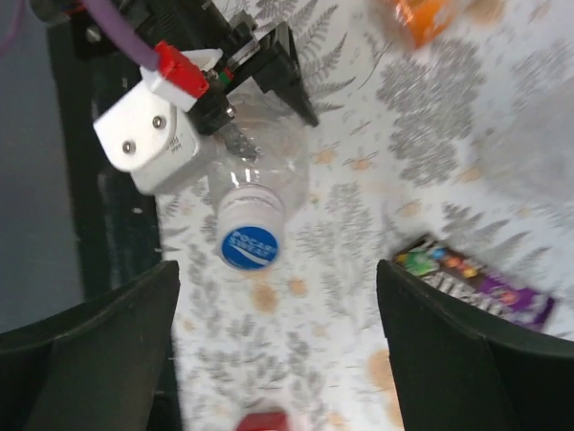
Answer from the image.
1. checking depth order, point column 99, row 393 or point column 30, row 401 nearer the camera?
Point column 30, row 401.
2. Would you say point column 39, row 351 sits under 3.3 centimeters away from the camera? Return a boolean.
False
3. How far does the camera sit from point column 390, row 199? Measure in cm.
Approx. 35 centimeters.
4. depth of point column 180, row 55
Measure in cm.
Approx. 14 centimeters.
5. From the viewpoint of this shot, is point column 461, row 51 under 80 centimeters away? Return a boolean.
True
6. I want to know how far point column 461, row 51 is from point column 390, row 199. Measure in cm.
Approx. 14 centimeters.
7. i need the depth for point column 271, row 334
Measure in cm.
Approx. 39 centimeters.
